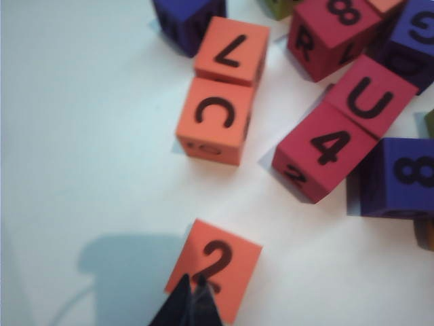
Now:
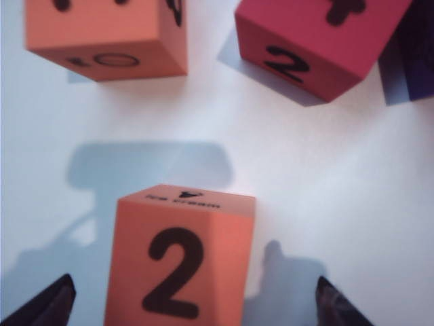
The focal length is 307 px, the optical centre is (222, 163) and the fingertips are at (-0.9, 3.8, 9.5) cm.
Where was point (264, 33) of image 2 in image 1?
[288, 158]
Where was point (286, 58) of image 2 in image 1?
[296, 173]
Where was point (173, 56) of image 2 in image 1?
[238, 156]
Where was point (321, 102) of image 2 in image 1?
[310, 203]
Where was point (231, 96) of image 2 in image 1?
[259, 186]
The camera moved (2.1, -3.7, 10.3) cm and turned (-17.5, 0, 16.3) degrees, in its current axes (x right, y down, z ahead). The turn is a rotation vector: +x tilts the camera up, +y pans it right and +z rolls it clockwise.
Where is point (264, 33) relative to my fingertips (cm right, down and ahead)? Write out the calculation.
Match in image 1: (288, 158)
Lens distortion: small
Without the rotation = (288, 158) rotated by (17.5, 0, -16.3) degrees = (274, 42)
Disparity in x = 274 - 264 = 10 px
Pixels from centre = 274 - 222 = 52 px
Depth = (focal length × move right - pixels from centre × move ahead) / disparity = (307 × 2.1 - 52 × 10.3) / 10 = (644.7 - 535.6) / 10 = 109.1 / 10 = 10.9 cm
Right of the camera = (x - centre x) × depth / focal length = (264 - 222) × 10.9 / 307 = 1.5 cm
Down from the camera = (y - centre y) × depth / focal length = (33 - 163) × 10.9 / 307 = -4.6 cm
Offset = (right, down, depth) - fingertips = (1.5, -4.6, 10.9) - (-0.9, 3.8, 9.5) = (2.4, -8.4, 1.4) cm
Is that point where the fingertips would close? no
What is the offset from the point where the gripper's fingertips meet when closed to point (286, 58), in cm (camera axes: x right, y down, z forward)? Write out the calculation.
Match in image 1: (296, 173)
Lens distortion: small
Without the rotation = (296, 173) rotated by (17.5, 0, -16.3) degrees = (286, 56)
Disparity in y = 56 - 58 = -2 px, too small to triangulate
Depth ≈ 12.1 cm
Right of the camera = (x - centre x) × depth / focal length = (286 - 222) × 12.1 / 307 = 2.5 cm
Down from the camera = (y - centre y) × depth / focal length = (58 - 163) × 12.1 / 307 = -4.1 cm
Offset = (right, down, depth) - fingertips = (2.5, -4.1, 12.1) - (-0.9, 3.8, 9.5) = (3.4, -7.9, 2.6) cm
Is that point where the fingertips would close? no
